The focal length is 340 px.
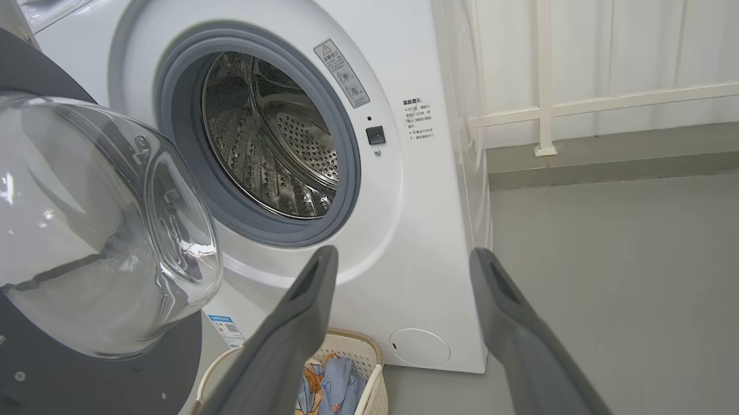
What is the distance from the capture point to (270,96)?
76.3cm

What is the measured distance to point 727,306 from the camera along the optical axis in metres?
0.53

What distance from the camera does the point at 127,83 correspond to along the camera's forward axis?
0.49m

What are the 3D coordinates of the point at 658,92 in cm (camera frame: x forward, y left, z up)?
(86.8, -81.9, 32.6)

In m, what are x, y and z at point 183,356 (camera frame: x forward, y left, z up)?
(0.408, 0.219, -0.177)

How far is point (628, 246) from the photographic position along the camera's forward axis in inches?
28.81

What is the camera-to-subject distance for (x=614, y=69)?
905 millimetres

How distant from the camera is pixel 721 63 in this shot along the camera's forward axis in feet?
2.65

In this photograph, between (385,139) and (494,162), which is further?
(494,162)

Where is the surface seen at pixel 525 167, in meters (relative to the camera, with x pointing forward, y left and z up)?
(1.037, -0.500, 0.128)

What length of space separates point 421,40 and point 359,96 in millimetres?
98

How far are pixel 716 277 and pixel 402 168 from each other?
0.69 meters

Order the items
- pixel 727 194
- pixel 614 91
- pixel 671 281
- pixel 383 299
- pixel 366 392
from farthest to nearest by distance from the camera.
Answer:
pixel 614 91
pixel 727 194
pixel 671 281
pixel 383 299
pixel 366 392

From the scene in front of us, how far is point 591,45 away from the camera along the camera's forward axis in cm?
90.0

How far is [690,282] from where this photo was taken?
1.957 ft

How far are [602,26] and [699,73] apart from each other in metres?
0.30

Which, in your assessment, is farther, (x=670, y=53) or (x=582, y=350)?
(x=670, y=53)

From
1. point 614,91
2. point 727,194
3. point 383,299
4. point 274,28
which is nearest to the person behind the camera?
point 274,28

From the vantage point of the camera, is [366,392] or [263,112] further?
[263,112]

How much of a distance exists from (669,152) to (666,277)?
49.6cm

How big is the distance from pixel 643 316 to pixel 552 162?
57.8 cm

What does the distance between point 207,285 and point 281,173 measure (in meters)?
0.46

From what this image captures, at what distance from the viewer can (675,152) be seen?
896mm
